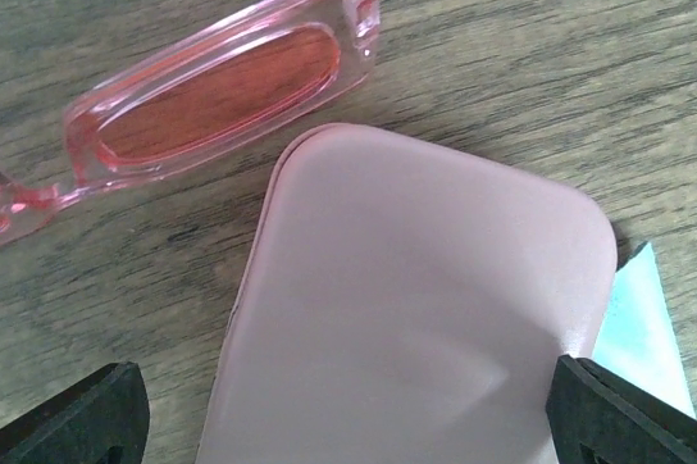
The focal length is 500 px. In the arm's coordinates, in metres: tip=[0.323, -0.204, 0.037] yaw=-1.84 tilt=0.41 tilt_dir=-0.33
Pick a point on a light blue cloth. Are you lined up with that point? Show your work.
Light blue cloth: pixel (636, 345)
Where the gripper would land: (349, 391)
Error right in the image ≈ 0.071 m
Error up in the image ≈ 0.000 m
Image right, in the arm's axes = (cos(yaw), sin(yaw)) = (cos(-1.84), sin(-1.84)) = (-0.266, -0.964)
Image up, in the arm's axes = (-sin(yaw), cos(yaw)) = (0.964, -0.266)
Move = error right × image right + error up × image up = 0.071 × (-0.266, -0.964) + 0.000 × (0.964, -0.266) = (-0.019, -0.068) m
Target = tip + move = (0.323, -0.204) + (-0.019, -0.068) = (0.304, -0.272) m
Length of the move = √((-0.019)² + (-0.068)²) = 0.071 m
Lined up (within 0.02 m)? 0.071 ≥ 0.02, so no
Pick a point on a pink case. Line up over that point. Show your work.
Pink case: pixel (424, 277)
Where the gripper would land: (349, 391)
Error right in the image ≈ 0.015 m
Error up in the image ≈ 0.022 m
Image right, in the arm's axes = (cos(yaw), sin(yaw)) = (cos(-1.84), sin(-1.84)) = (-0.266, -0.964)
Image up, in the arm's axes = (-sin(yaw), cos(yaw)) = (0.964, -0.266)
Move = error right × image right + error up × image up = 0.015 × (-0.266, -0.964) + 0.022 × (0.964, -0.266) = (0.017, -0.020) m
Target = tip + move = (0.323, -0.204) + (0.017, -0.020) = (0.340, -0.224) m
Length of the move = √(0.017² + (-0.020)²) = 0.026 m
Lined up to begin with (within 0.02 m)? 0.026 ≥ 0.02, so no
